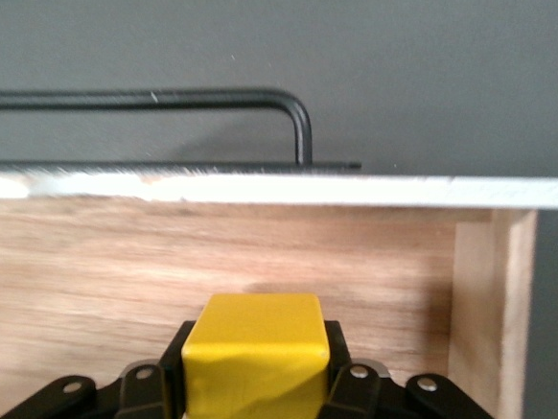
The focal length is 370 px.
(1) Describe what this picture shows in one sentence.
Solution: A robot's black gripper is holding a yellow block in front of a wooden drawer, with a black handle on a dark grey front above it.
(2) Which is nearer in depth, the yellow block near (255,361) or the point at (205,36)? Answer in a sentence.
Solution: From the camera's viewpoint, the closer of the yellow block near (255,361) and the point at (205,36) is the yellow block near (255,361).
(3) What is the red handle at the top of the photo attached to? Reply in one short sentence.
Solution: The handle is black, not red, and it is attached to a dark grey surface.
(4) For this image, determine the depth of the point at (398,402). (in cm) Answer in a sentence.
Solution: The camera depth at the point at (398,402) is 10.8 cm.
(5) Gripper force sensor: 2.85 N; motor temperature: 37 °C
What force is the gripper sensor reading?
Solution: 2.85 N
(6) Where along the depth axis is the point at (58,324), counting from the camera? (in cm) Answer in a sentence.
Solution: The point at (58,324) lies at roughly 21.7 cm from the camera.
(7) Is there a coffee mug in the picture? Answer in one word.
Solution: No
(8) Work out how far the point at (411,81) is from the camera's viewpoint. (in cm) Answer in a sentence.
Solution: The depth of the point at (411,81) is 28.1 cm.
